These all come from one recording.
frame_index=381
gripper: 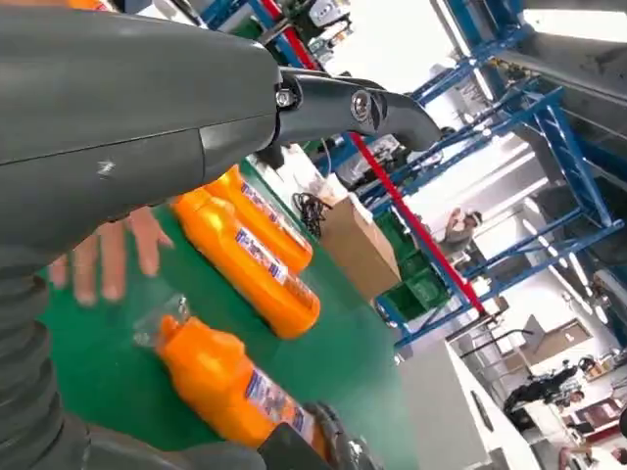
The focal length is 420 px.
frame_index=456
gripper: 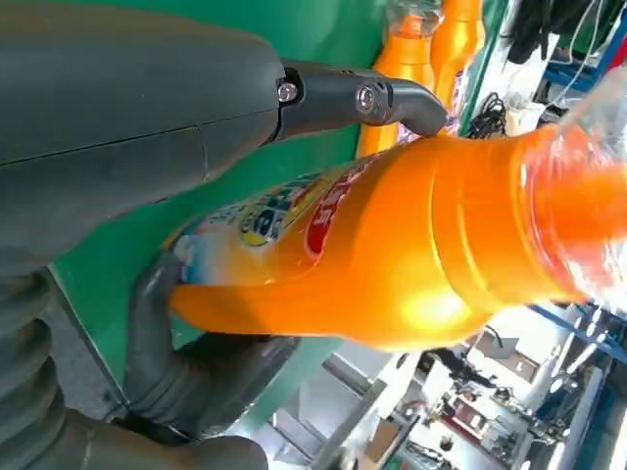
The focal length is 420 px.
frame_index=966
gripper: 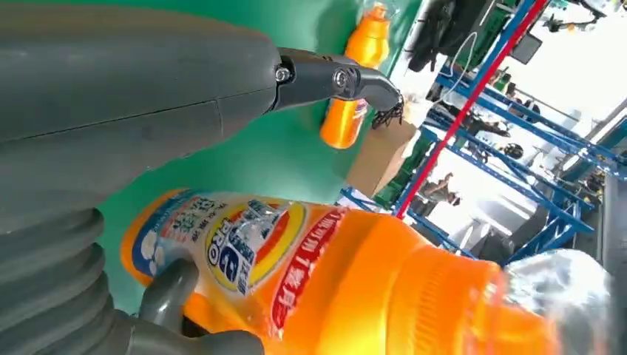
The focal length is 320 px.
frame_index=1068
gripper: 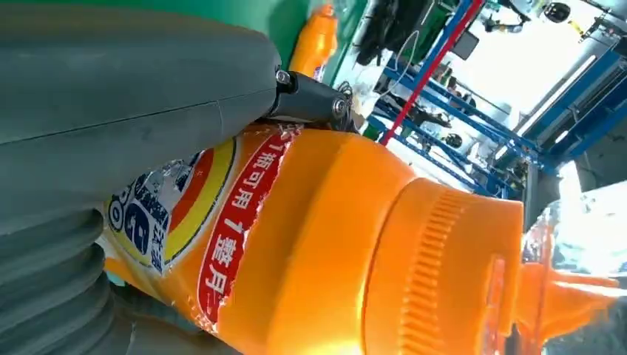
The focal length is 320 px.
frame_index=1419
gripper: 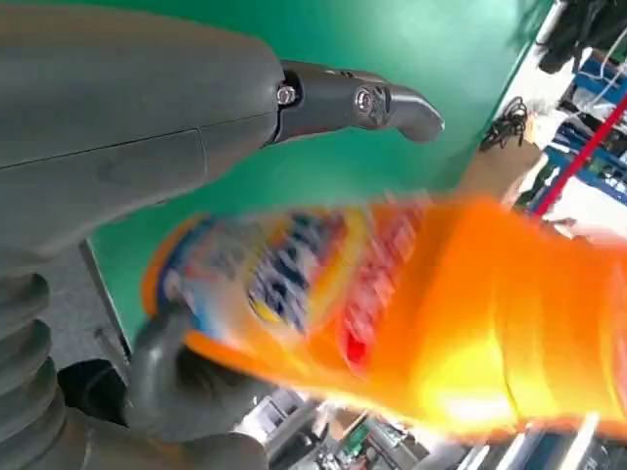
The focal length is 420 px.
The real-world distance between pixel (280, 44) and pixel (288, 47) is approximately 0.010 metres.
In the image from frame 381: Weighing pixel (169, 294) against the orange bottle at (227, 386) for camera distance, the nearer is the orange bottle at (227, 386).
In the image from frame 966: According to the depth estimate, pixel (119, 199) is 0.335 metres from the camera.
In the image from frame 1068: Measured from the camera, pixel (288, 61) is 0.617 metres away.
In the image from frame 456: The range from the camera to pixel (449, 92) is 0.541 metres.
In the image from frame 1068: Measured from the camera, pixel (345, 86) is 1.034 metres away.
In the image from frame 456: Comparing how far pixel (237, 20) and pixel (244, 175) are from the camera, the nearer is pixel (237, 20).
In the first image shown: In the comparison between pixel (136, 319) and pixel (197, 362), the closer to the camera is pixel (197, 362).
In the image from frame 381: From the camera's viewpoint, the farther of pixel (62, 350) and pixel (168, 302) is pixel (168, 302).
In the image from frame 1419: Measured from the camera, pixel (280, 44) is 0.328 metres away.
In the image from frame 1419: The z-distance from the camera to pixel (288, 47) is 0.336 metres.
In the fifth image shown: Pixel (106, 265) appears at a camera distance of 0.328 metres.
